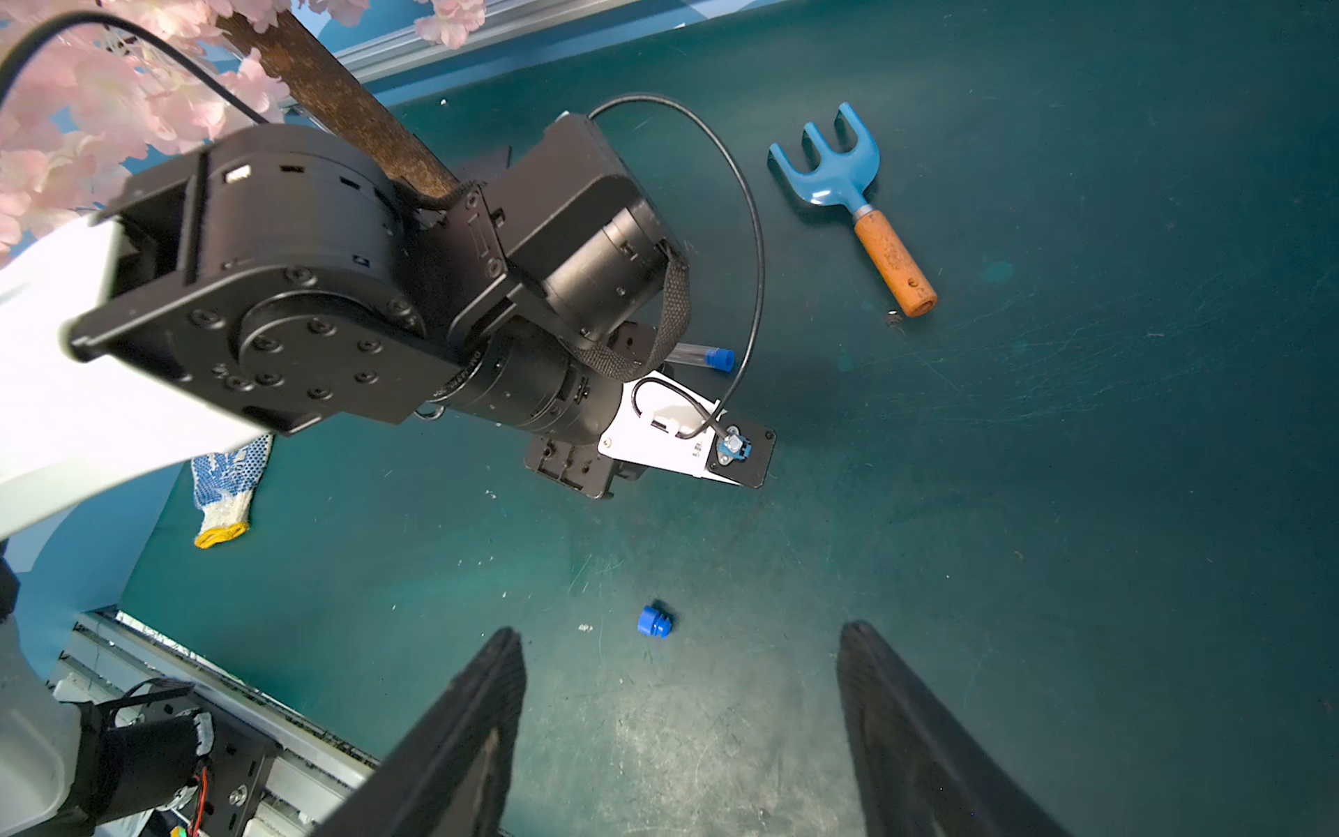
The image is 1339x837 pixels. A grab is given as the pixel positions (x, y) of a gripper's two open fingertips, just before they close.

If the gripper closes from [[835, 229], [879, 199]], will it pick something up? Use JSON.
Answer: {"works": true}

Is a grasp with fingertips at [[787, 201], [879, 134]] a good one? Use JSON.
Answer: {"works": true}

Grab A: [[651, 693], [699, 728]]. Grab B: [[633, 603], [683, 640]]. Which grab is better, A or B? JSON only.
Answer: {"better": "B", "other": "misses"}

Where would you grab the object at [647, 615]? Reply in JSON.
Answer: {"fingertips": [[633, 612], [683, 632]]}

